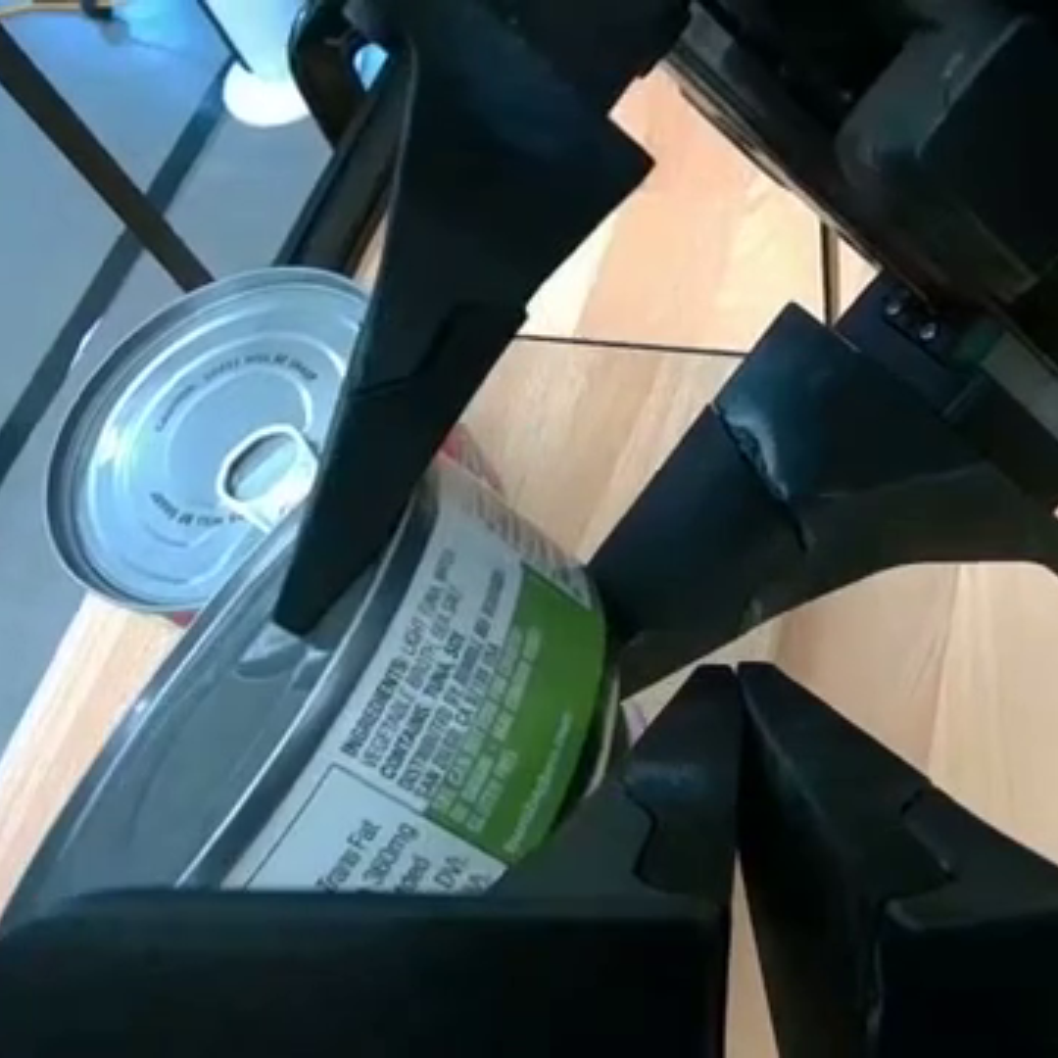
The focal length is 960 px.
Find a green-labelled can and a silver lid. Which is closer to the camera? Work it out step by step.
Green-labelled can: pixel (439, 706), depth ~ 9.0 cm
Silver lid: pixel (207, 442), depth ~ 20.8 cm
Comparison: 9.0 < 20.8
Closer to the camera: green-labelled can
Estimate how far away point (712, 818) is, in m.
0.068
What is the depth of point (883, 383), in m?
0.117
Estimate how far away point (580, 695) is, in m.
0.102
